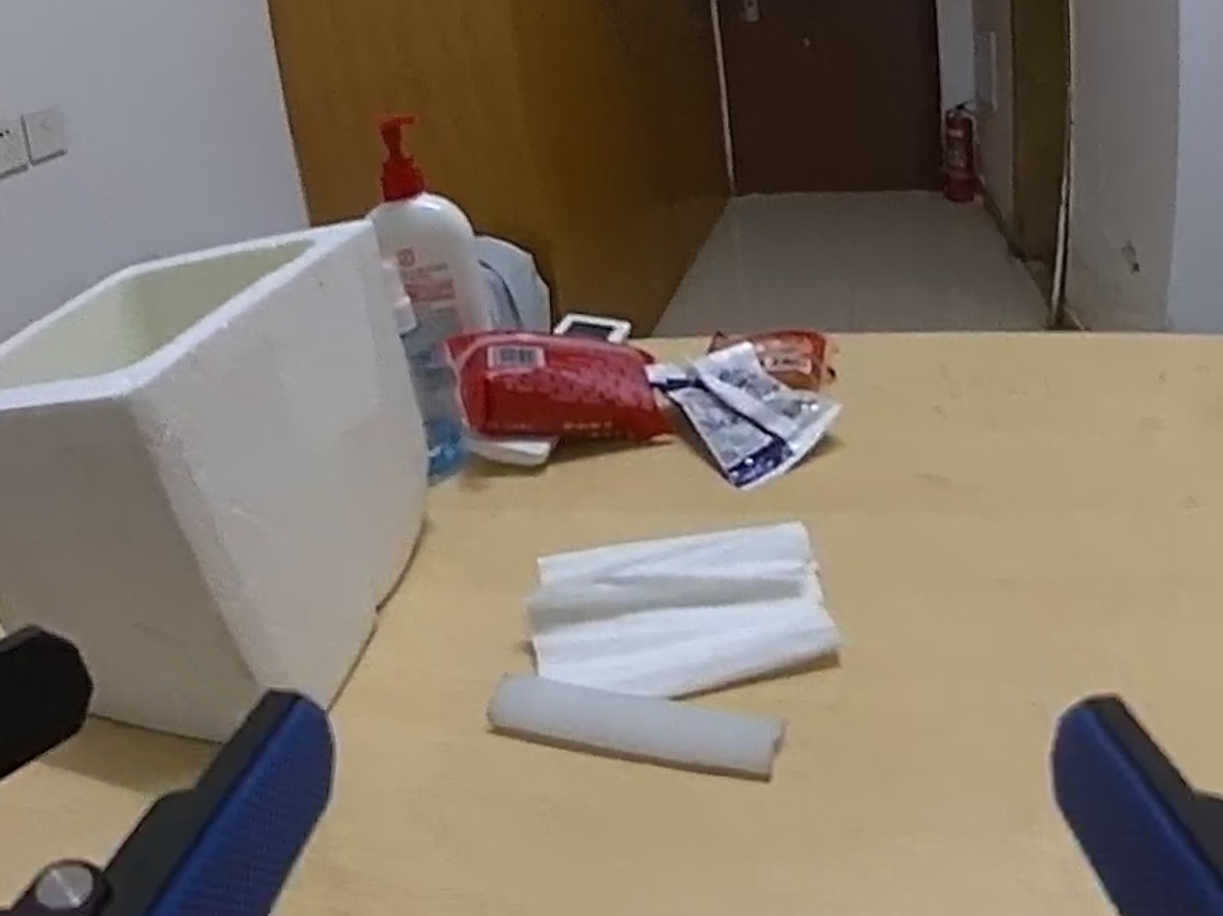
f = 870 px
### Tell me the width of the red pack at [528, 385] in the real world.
2.3 inches.

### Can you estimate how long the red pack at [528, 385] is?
4.2 inches.

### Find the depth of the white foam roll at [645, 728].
11.5 inches.

